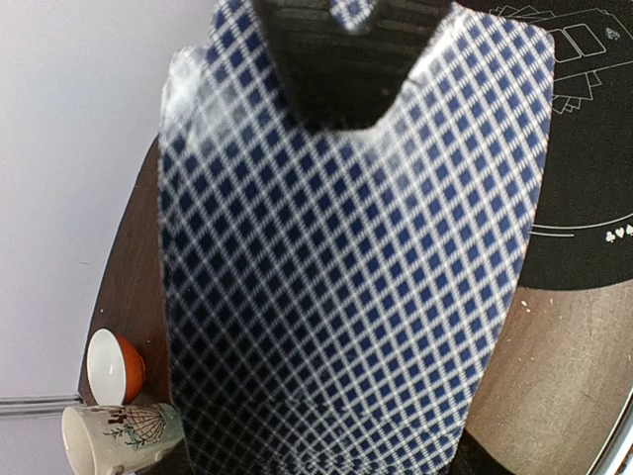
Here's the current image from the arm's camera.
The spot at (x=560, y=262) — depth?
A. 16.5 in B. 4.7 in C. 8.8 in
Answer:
C
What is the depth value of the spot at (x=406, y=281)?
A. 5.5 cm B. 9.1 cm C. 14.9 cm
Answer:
A
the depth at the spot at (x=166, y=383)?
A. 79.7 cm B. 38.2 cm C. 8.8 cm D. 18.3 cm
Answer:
B
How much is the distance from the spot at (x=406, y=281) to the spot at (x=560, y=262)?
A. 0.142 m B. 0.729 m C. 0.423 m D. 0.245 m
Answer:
D
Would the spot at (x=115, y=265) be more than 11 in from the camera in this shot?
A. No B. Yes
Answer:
B
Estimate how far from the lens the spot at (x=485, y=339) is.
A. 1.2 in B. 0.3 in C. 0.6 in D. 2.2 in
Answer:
D
